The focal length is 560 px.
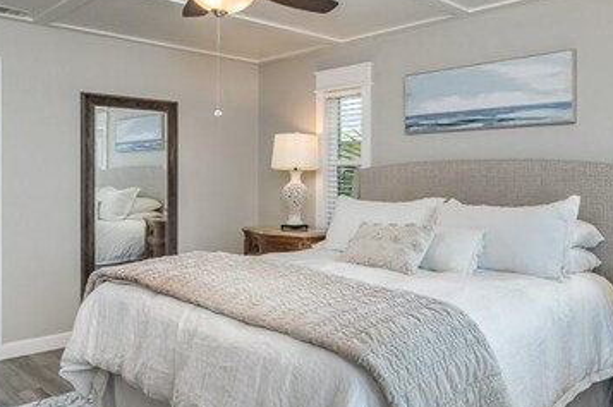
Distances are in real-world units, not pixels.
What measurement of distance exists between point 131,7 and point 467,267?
292cm

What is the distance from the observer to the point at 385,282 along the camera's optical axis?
9.08 ft

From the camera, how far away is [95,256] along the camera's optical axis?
4962 mm

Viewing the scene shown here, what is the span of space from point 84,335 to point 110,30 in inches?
106

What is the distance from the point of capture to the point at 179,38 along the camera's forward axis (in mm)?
4934

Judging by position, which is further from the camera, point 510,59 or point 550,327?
point 510,59

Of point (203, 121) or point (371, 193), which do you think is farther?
point (203, 121)

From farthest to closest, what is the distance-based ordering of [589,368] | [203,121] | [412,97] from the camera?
[203,121] > [412,97] > [589,368]

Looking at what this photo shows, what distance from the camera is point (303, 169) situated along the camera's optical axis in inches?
196

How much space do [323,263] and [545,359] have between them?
1359mm

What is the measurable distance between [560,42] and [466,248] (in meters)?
1.55

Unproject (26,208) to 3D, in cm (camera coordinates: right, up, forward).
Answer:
(-214, -3, 459)

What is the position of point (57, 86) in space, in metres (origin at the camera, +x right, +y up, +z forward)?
(-1.97, 0.94, 4.68)

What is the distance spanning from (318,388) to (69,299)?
3.61m

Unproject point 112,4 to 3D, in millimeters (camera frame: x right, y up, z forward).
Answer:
(-1324, 1379, 3976)

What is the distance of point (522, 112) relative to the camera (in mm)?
3633

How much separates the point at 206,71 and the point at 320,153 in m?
1.41

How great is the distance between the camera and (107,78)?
4917 mm

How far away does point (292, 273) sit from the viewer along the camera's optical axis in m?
2.80

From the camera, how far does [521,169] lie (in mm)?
3529

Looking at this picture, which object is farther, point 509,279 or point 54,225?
point 54,225

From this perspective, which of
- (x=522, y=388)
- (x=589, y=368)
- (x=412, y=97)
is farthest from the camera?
(x=412, y=97)

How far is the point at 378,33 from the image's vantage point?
14.8 feet
